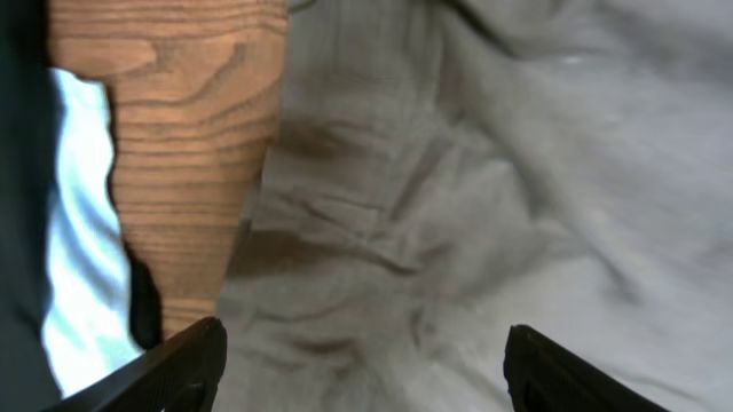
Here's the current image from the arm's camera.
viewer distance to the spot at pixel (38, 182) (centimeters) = 16.1
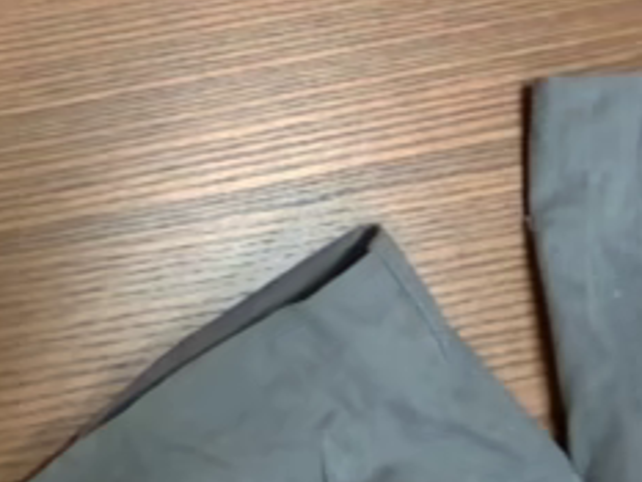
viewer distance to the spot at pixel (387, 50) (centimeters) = 35.4
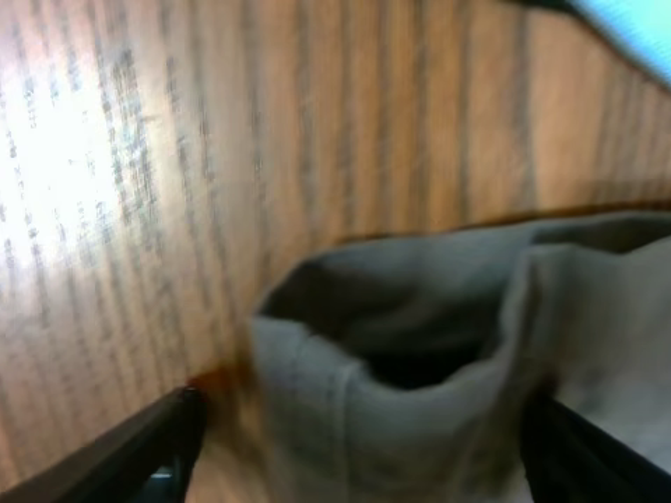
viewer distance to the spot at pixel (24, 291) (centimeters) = 9.0
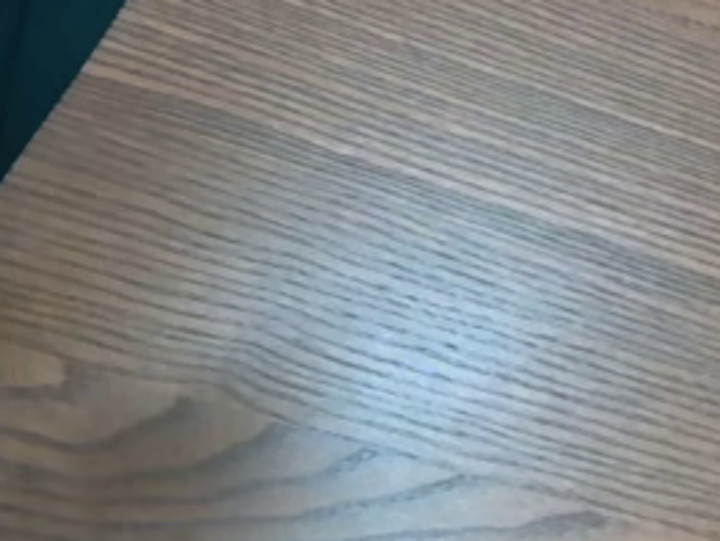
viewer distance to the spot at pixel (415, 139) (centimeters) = 30.4
